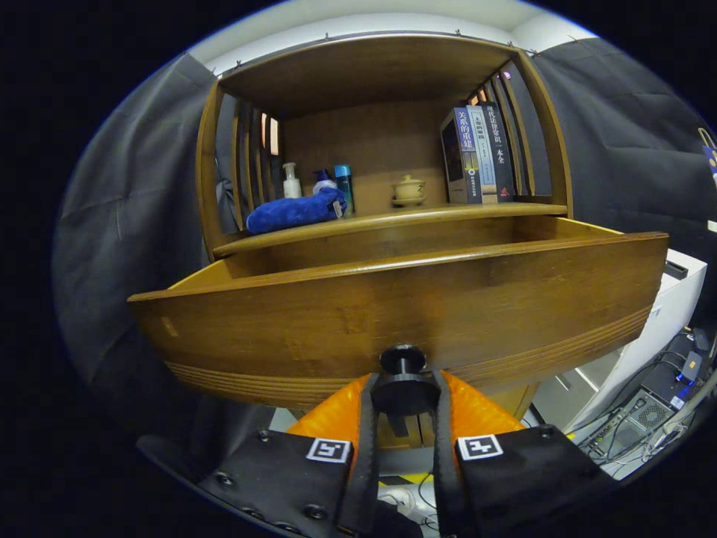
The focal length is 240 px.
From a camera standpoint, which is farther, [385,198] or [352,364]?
[385,198]

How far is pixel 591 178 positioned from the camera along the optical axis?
2.593ft

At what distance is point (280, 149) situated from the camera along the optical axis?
0.629 m

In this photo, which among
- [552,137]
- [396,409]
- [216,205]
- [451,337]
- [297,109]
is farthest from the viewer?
[297,109]

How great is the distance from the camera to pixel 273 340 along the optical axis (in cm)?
15.2

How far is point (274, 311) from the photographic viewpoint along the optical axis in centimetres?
14.4

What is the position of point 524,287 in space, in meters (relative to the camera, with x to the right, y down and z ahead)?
(0.097, 0.012, 0.121)

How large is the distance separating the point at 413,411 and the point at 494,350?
2.94 inches

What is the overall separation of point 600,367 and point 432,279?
67.8 centimetres

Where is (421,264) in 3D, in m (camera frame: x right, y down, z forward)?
(0.032, -0.003, 0.124)

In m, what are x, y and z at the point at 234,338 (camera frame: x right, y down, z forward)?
(-0.093, 0.055, 0.157)

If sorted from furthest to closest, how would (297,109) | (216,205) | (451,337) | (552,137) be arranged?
(297,109) > (216,205) > (552,137) > (451,337)

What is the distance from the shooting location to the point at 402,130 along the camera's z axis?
0.608 m

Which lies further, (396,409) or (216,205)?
(216,205)

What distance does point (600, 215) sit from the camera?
0.791 m

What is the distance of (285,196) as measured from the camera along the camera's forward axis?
0.639m

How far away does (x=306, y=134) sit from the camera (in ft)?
2.096

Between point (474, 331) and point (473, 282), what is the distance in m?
0.038

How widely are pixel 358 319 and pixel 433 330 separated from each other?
4.5cm

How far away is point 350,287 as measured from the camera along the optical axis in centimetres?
13.2

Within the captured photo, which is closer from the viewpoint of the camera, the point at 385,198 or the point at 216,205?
the point at 216,205

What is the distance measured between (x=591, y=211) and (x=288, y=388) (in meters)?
1.553

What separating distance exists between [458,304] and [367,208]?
24.04 inches
